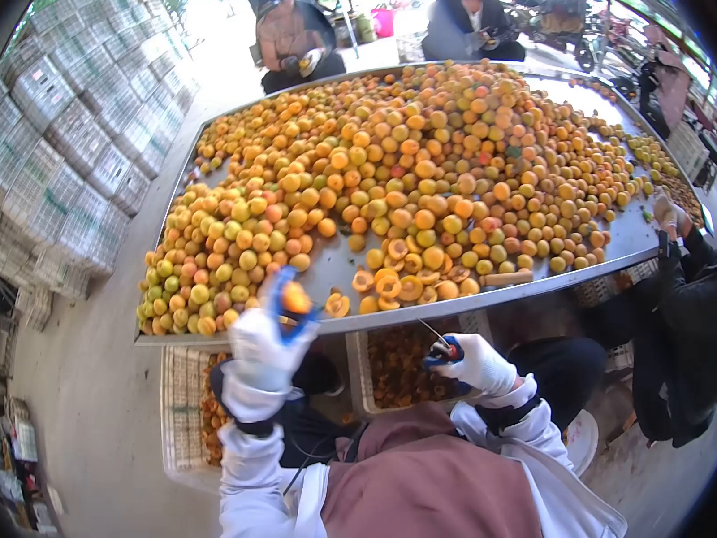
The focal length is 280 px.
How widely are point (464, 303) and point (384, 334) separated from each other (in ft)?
1.57

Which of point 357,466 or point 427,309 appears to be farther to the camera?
point 427,309

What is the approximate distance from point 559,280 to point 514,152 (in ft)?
1.23

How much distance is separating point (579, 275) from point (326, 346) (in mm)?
719

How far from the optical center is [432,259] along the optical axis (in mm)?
556

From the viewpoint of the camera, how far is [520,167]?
0.58 metres

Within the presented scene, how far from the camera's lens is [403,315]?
499 mm

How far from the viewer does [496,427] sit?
0.35 metres

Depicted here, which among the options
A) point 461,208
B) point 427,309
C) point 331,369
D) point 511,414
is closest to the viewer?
point 511,414

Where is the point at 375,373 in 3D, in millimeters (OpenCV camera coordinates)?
(58, 334, 841)

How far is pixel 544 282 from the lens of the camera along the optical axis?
45.6 cm

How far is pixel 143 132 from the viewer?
1.39m

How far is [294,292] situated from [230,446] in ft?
0.74

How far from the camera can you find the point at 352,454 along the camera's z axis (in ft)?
1.37

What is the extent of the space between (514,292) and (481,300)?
0.07 meters

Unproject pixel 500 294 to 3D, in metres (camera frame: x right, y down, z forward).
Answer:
(0.271, 0.049, 0.474)

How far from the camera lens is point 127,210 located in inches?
57.66

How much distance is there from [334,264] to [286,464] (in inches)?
16.90

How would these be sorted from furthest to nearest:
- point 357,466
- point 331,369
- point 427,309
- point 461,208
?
1. point 331,369
2. point 461,208
3. point 427,309
4. point 357,466

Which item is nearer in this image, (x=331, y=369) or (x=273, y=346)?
(x=273, y=346)

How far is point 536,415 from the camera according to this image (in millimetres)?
299

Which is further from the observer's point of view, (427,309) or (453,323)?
(453,323)

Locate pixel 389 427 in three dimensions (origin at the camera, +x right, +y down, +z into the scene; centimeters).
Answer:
(5.9, 28.6, 43.7)
